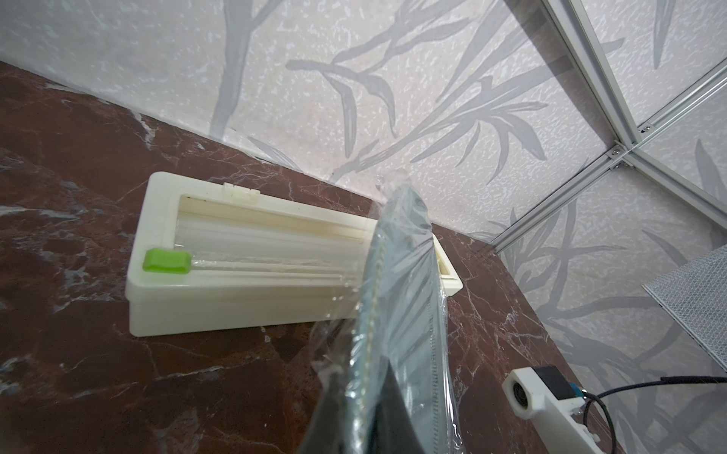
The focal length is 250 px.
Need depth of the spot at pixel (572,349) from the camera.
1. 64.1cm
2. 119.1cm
1.

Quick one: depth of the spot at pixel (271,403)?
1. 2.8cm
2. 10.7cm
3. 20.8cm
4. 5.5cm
3.

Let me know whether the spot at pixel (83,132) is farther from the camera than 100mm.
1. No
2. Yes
2.

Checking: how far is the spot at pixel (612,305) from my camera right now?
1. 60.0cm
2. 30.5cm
1.

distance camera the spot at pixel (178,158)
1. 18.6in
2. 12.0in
2.

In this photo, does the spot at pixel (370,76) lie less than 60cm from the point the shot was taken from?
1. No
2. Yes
2.

